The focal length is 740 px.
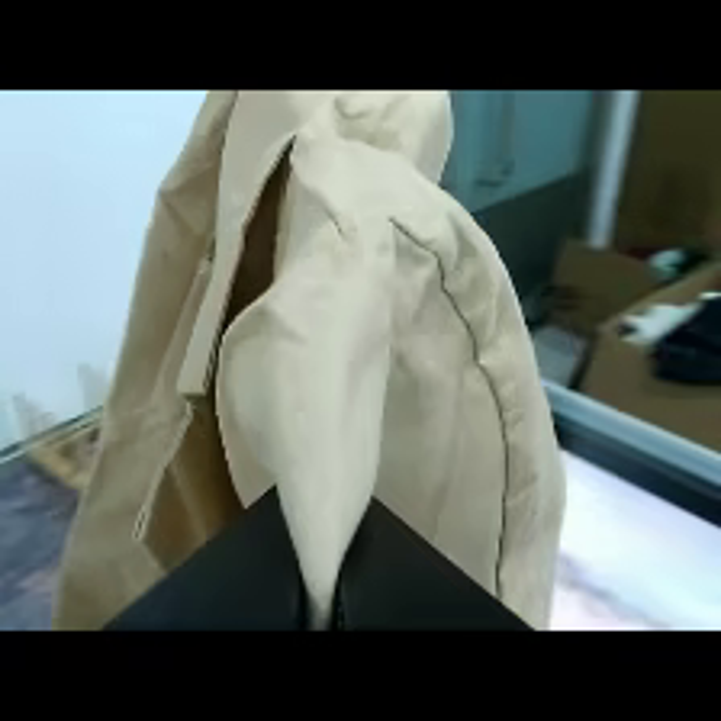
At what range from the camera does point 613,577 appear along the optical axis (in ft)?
2.801

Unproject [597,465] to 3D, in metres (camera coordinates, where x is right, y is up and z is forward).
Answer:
(0.406, -0.093, 1.056)

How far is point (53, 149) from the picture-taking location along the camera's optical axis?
0.938 m

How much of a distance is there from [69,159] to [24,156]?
58 mm

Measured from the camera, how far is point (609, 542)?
2.975 ft

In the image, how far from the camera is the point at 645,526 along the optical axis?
931 millimetres

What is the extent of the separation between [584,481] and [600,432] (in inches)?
5.40

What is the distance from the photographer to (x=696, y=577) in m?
0.848

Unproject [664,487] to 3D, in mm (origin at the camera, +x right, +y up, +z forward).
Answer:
(478, -119, 1005)

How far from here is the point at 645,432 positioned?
1115 mm

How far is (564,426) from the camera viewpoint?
1158mm

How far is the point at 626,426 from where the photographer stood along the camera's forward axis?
1.131 m

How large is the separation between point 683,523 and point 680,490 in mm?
75

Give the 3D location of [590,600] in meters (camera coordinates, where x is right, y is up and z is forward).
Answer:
(0.309, -0.223, 0.822)

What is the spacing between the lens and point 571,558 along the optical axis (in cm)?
88.4
